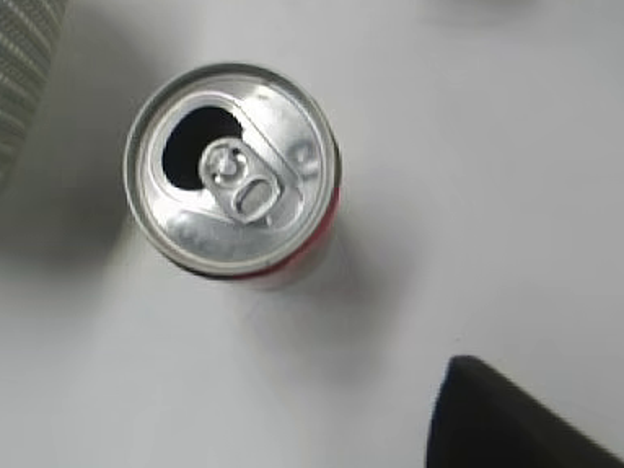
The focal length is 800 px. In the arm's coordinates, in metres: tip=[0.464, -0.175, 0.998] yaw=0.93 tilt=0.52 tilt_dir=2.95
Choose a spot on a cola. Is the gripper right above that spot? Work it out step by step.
Cola: pixel (232, 176)
Where the gripper would land: (313, 342)
Offset right in the picture ≈ -0.007 m
Offset up in the picture ≈ 0.048 m
Picture right, in the arm's axes = (cos(yaw), sin(yaw)) = (cos(0.93), sin(0.93)) = (0.598, 0.802)
Picture up, in the arm's axes = (-sin(yaw), cos(yaw)) = (-0.802, 0.598)
Move = offset right · picture right + offset up · picture up = -0.007 · (0.598, 0.802) + 0.048 · (-0.802, 0.598) = (-0.043, 0.023) m
New position = tip + move = (0.464, -0.175) + (-0.043, 0.023) = (0.421, -0.152) m
Length of the move = √((-0.043)² + 0.023²) = 0.049 m
Lined up (within 0.02 m)? 0.049 ≥ 0.02, so no
